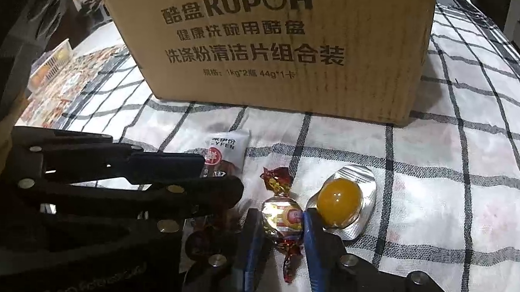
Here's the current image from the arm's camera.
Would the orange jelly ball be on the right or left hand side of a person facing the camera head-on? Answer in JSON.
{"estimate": "left"}
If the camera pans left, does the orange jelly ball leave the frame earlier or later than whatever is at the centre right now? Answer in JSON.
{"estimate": "earlier"}
